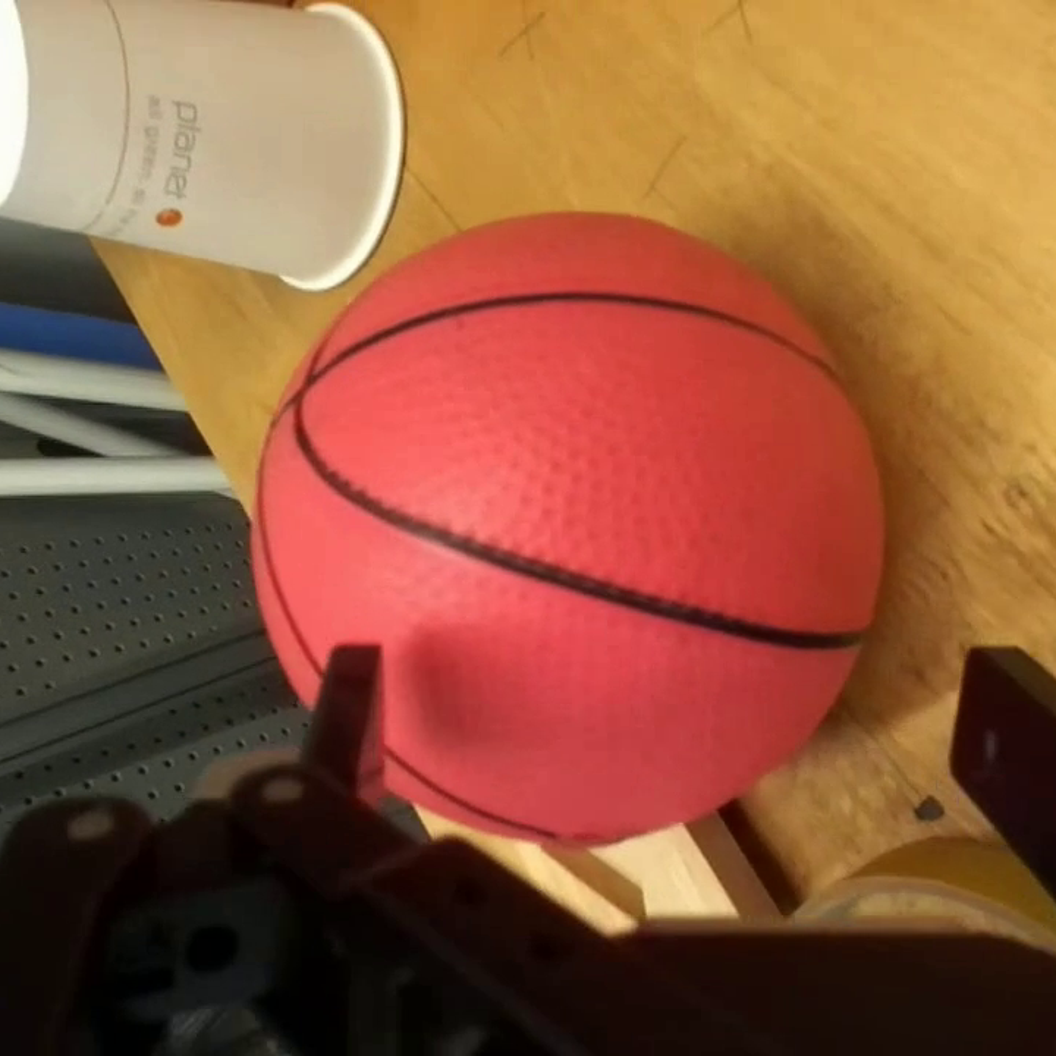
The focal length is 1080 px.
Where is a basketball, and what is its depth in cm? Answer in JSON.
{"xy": [585, 499], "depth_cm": 15.7}
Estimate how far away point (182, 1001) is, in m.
0.113
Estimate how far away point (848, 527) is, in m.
0.175
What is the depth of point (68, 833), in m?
0.104
